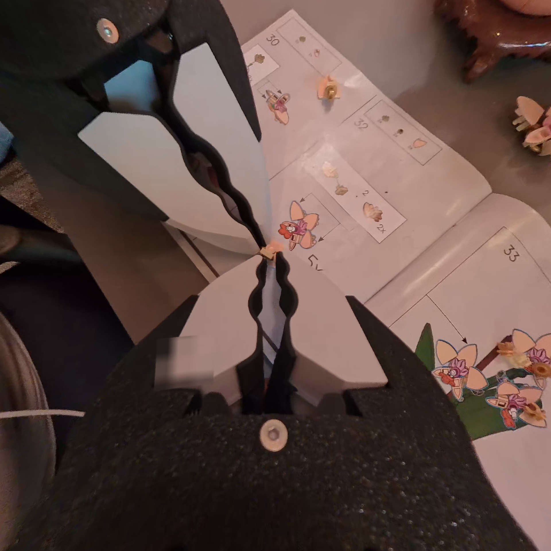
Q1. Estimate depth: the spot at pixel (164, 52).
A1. ~87 millimetres

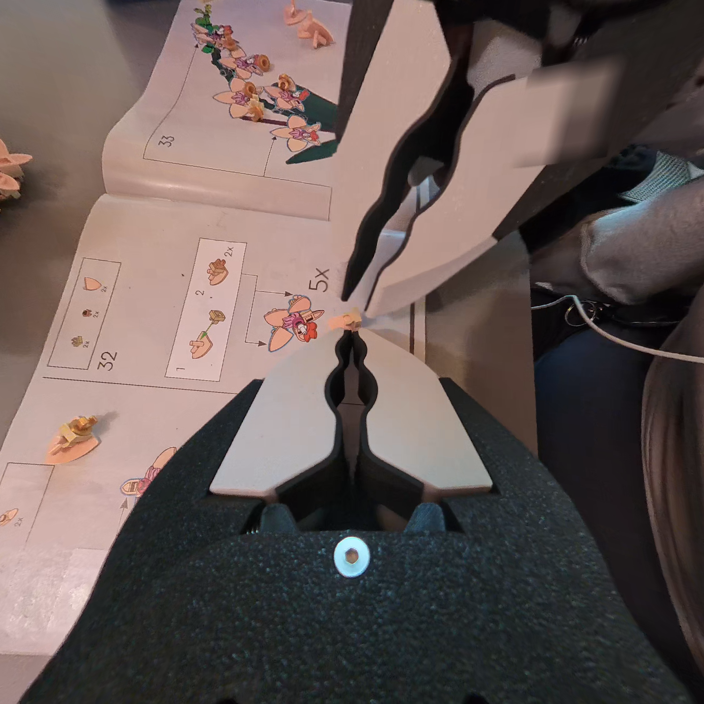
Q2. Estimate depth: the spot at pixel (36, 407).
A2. ~129 millimetres

